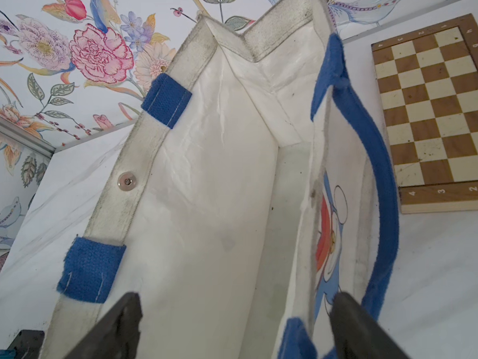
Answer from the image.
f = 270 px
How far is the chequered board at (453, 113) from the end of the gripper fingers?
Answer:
0.339 m.
